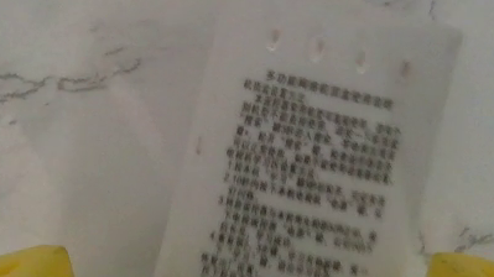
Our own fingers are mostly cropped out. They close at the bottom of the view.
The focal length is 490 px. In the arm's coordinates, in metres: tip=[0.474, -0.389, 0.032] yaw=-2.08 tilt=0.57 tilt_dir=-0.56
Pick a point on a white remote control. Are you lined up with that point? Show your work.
White remote control: pixel (308, 188)
Going straight down, the gripper lands at: (249, 274)
Offset right in the image ≈ 0.011 m
Offset up in the image ≈ 0.018 m
Image right, in the arm's axes = (cos(yaw), sin(yaw)) = (cos(-2.08), sin(-2.08)) = (-0.487, -0.873)
Image up, in the arm's axes = (-sin(yaw), cos(yaw)) = (0.873, -0.487)
Move = offset right × image right + offset up × image up = 0.011 × (-0.487, -0.873) + 0.018 × (0.873, -0.487) = (0.010, -0.018) m
Goal = tip + move = (0.474, -0.389) + (0.010, -0.018) = (0.484, -0.407) m
Distance to move = √(0.010² + (-0.018)²) = 0.021 m
Lined up (within 0.02 m)? 0.021 ≥ 0.02, so no
